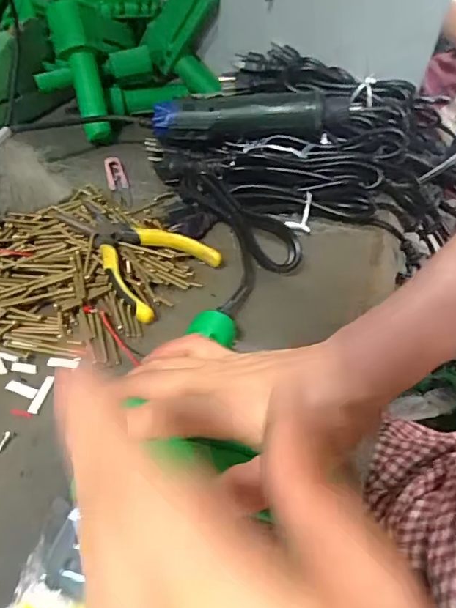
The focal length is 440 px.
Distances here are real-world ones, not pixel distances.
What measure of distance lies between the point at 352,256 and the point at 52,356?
0.287 metres

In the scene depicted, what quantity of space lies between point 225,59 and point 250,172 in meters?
0.247

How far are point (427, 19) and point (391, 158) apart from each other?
19.8 centimetres

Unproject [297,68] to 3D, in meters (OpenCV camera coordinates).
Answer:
(0.085, -0.294, 0.575)

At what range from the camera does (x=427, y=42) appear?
56.5 cm

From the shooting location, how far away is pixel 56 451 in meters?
0.258

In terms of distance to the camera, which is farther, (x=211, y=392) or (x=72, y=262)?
(x=72, y=262)

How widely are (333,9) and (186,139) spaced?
0.244m

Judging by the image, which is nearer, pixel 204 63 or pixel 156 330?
pixel 156 330

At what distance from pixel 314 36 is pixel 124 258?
0.411 metres

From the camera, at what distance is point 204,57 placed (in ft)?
2.097

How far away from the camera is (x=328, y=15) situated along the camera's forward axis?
56.9 centimetres

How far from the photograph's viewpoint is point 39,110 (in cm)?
61.8

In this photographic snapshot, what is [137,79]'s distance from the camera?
618 millimetres

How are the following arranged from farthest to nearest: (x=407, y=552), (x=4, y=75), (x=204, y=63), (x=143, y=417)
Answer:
(x=204, y=63) → (x=4, y=75) → (x=407, y=552) → (x=143, y=417)

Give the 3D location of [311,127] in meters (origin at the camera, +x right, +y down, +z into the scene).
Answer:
(0.093, -0.197, 0.511)

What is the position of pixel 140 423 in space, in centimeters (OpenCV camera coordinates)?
(-4.1, 5.5, 19.6)

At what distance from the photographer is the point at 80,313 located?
1.117 feet

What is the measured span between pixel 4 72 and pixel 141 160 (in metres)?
0.198

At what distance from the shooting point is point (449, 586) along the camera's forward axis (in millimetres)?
203

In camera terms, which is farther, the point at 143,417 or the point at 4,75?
the point at 4,75

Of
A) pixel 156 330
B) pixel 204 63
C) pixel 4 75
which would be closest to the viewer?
pixel 156 330

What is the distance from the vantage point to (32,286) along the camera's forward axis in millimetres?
358
